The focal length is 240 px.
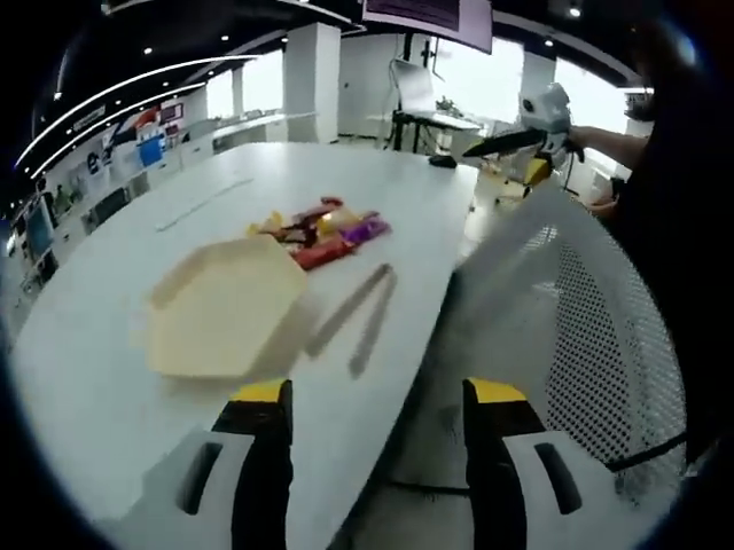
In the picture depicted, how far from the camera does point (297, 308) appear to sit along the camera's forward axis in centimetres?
24.7

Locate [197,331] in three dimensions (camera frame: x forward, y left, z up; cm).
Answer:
(20.4, 19.3, -5.8)

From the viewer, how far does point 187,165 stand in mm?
1601

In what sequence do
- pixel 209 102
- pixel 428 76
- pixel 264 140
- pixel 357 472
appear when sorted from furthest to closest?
pixel 209 102, pixel 264 140, pixel 428 76, pixel 357 472

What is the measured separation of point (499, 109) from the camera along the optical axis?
9.558 ft

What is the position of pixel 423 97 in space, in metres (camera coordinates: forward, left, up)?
(0.842, -0.207, 0.799)

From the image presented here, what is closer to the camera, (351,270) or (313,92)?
(351,270)

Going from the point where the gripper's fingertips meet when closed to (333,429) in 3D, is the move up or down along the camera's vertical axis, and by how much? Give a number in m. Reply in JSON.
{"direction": "down", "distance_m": 0.066}

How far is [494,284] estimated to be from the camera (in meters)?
0.243

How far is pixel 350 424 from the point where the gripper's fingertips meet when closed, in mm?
76

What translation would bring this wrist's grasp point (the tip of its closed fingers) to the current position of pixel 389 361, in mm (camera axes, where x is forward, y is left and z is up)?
(84, -14, -24)

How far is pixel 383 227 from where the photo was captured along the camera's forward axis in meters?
0.365

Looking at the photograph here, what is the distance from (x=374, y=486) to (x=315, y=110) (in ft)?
14.730

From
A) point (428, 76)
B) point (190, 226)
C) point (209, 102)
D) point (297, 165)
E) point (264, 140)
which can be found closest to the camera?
point (190, 226)

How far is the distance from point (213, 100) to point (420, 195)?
18.498 feet

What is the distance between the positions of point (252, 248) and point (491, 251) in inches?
11.91

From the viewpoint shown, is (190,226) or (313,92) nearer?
(190,226)

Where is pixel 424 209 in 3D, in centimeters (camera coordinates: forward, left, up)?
(43.6, -9.0, 12.9)

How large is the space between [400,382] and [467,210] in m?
0.379

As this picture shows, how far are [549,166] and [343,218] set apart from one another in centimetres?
30.6

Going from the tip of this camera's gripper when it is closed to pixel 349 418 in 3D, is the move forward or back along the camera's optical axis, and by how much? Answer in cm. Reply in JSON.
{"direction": "forward", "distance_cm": 4.2}

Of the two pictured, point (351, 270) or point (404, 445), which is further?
point (351, 270)

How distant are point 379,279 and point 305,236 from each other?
12.5 cm

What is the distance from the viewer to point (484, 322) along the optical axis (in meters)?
0.228

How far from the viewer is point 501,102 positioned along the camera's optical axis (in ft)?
9.248

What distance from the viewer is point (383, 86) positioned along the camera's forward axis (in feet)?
11.645

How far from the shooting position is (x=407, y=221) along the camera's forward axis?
1.295 feet
